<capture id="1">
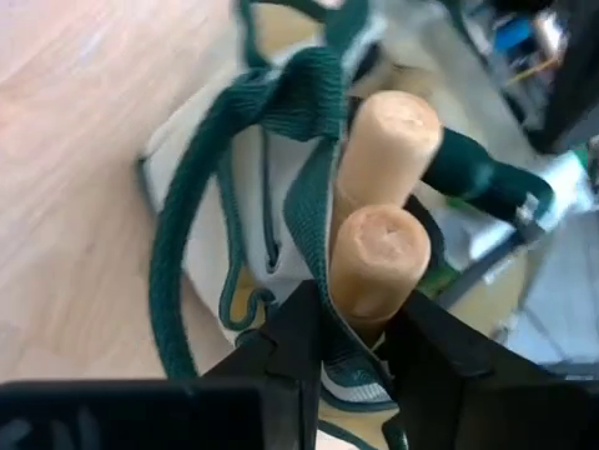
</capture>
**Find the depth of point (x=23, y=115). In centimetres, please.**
19 centimeters.

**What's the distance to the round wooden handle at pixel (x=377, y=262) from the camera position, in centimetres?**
7 centimeters.

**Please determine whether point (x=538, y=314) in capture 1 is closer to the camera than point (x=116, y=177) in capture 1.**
No.

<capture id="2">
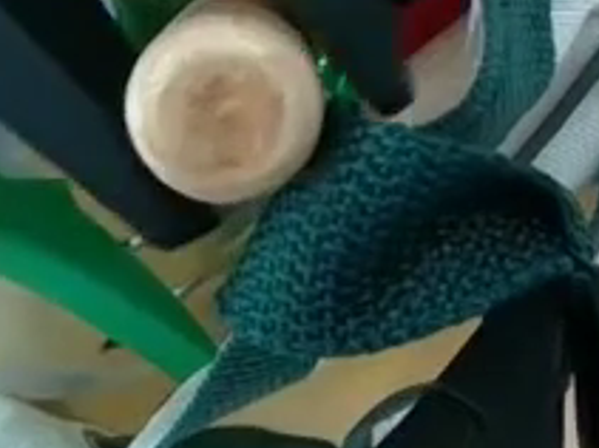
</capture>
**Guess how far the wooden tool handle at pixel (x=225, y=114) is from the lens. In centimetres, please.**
9 centimeters.

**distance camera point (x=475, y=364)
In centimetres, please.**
8 centimeters.

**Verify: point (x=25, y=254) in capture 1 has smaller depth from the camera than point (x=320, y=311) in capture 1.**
No.

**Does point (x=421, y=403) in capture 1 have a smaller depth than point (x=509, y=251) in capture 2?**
Yes.

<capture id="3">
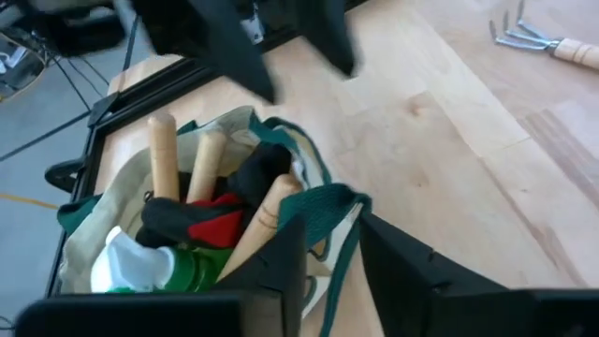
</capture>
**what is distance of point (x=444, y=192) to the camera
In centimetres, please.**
26 centimeters.

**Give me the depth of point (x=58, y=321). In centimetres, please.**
4 centimeters.

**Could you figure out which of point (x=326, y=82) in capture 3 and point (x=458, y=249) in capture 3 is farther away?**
Point (x=326, y=82) in capture 3.

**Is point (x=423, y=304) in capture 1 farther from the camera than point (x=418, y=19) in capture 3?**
No.

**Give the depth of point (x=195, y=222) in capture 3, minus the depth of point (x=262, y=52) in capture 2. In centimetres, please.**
7 centimeters.

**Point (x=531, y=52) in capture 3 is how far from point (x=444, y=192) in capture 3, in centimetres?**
18 centimeters.

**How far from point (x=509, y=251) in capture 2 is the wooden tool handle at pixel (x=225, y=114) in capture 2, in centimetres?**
4 centimeters.

